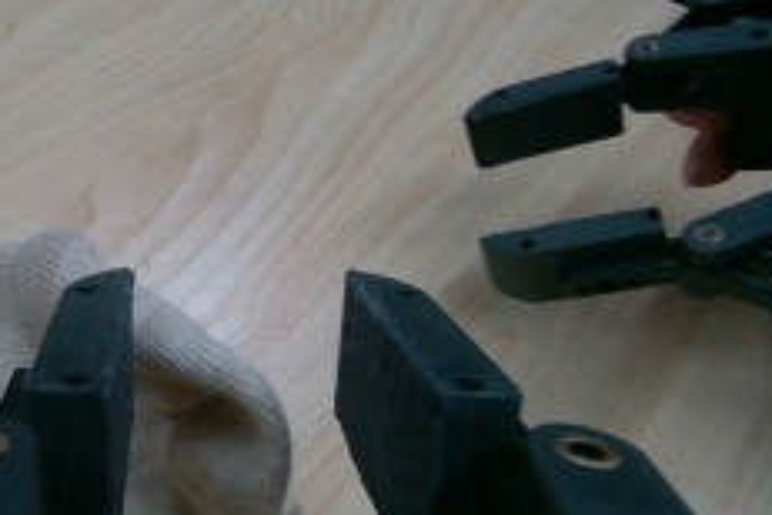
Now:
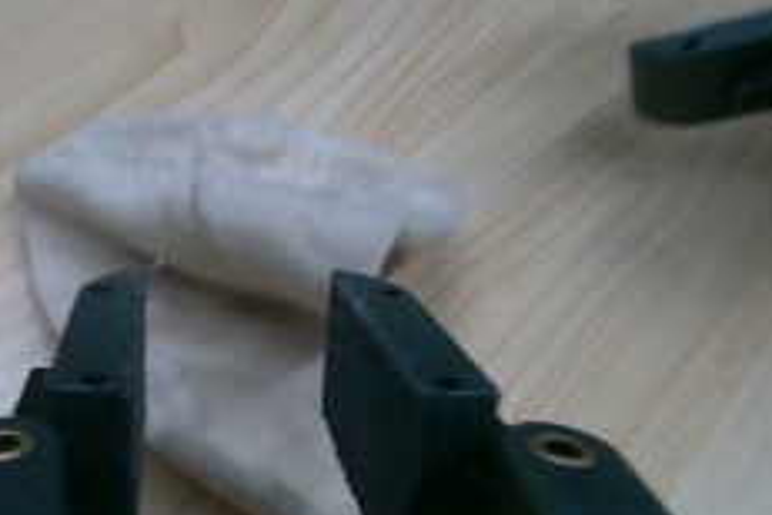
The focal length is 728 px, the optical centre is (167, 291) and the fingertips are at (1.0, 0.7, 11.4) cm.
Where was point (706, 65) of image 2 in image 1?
[542, 257]
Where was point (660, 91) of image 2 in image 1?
[508, 274]
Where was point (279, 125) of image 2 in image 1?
[176, 300]
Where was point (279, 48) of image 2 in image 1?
[183, 213]
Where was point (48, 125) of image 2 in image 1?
out of view
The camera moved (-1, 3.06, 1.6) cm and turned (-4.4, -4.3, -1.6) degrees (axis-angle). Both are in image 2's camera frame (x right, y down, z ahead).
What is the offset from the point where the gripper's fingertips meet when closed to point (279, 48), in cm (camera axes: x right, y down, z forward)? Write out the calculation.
In image 1: (183, 213)
Lens distortion: small
Without the rotation = (183, 213) rotated by (4.4, 4.3, 1.6) degrees = (241, 157)
Parallax in y = 157 − 48 = 109 px
Pixels from centre = 157 − 291 = -134 px
Depth = (focal length × move down − pixels from centre × move ahead) / parallax = (728 × 3.06 − (-134) × 1.6) / 109 = (2227.68 − (-214.4)) / 109 = 2442.08 / 109 = 22.4 cm
Right of the camera = (x − centre x) × depth / focal length = (279 − 167) × 22.4 / 728 = 3.4 cm
Down from the camera = (y − centre y) × depth / focal length = (48 − 291) × 22.4 / 728 = -7.5 cm
From the fingertips = (right, down, depth) − fingertips = (3.4, -7.5, 22.4) − (1.0, 0.7, 11.4) = (2.4, -8.2, 11.0) cm
Would closing now pinch that exact spot? no
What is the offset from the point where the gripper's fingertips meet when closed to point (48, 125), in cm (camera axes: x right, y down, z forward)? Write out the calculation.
In image 1: out of view, so can't triangulate
Depth ≈ 19.6 cm
Right of the camera = (x − centre x) × depth / focal length = (48 − 167) × 19.6 / 728 = -3.2 cm
Down from the camera = (y − centre y) × depth / focal length = (125 − 291) × 19.6 / 728 = -4.5 cm
From the fingertips = (right, down, depth) − fingertips = (-3.2, -4.5, 19.6) − (1.0, 0.7, 11.4) = (-4.2, -5.2, 8.2) cm
Would closing now pinch that exact spot? no
